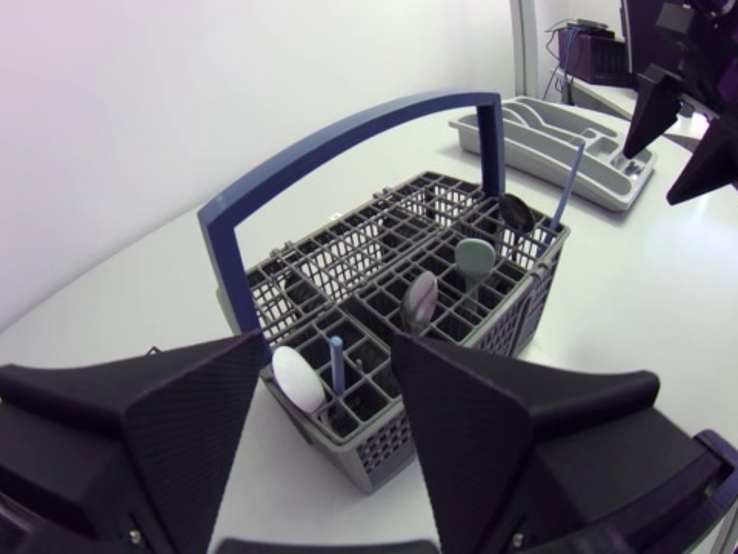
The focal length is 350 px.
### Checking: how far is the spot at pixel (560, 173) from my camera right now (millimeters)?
about 463 millimeters

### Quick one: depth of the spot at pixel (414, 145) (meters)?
about 0.664 meters

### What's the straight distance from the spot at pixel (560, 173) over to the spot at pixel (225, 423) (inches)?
about 21.4 inches

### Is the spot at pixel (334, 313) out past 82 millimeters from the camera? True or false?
true

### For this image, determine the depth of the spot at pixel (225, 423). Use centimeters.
about 7.6 centimeters

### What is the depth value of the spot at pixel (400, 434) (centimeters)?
about 18.3 centimeters

